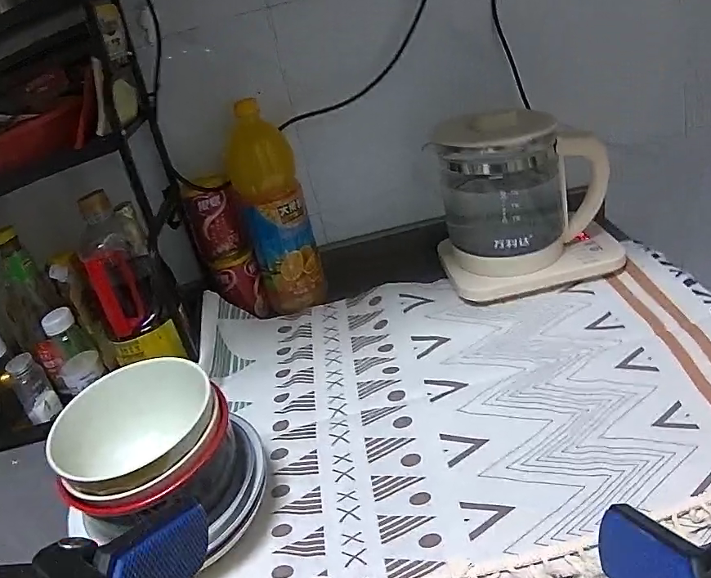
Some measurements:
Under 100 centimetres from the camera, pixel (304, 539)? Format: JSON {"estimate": true}
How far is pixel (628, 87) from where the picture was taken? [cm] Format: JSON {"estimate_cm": 80.0}
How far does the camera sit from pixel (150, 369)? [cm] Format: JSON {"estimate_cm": 52.5}
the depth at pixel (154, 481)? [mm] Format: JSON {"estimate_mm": 410}
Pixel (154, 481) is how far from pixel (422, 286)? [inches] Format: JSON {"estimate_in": 18.0}
